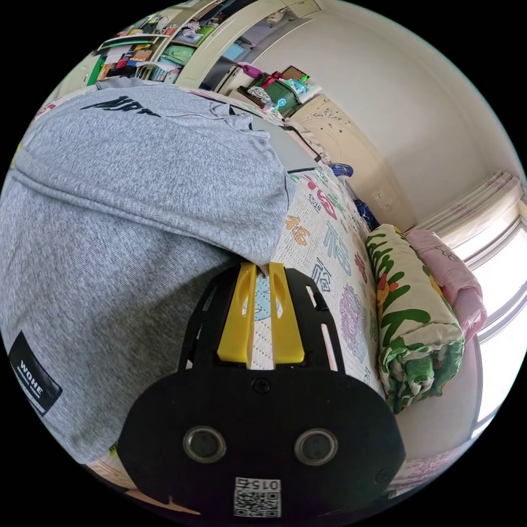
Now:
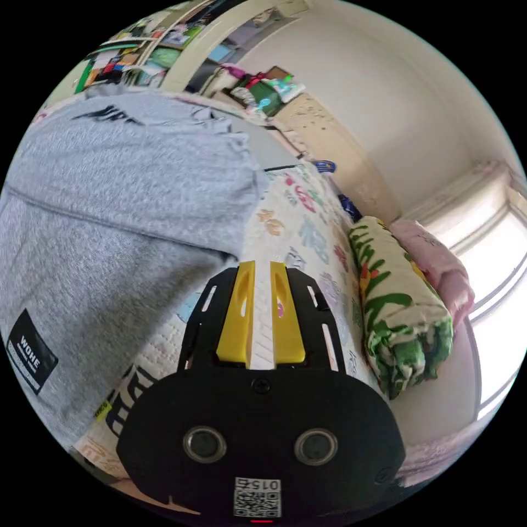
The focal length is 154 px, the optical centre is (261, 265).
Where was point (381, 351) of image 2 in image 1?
[394, 366]
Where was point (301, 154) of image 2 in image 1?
[318, 156]
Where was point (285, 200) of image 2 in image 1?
[309, 205]
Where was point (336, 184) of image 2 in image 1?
[352, 188]
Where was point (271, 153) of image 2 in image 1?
[293, 154]
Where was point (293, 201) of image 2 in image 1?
[317, 206]
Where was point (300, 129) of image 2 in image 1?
[317, 130]
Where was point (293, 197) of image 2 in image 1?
[316, 202]
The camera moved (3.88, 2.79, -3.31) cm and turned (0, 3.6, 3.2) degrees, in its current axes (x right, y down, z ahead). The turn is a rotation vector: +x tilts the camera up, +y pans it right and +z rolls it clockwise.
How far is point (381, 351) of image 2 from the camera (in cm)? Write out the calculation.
Match in image 1: (394, 366)
Lens distortion: too large to triangulate
Depth by eye ≈ 49.1 cm
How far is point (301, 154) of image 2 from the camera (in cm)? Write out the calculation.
Match in image 1: (318, 156)
Lens distortion: too large to triangulate
Depth by eye ≈ 161.8 cm
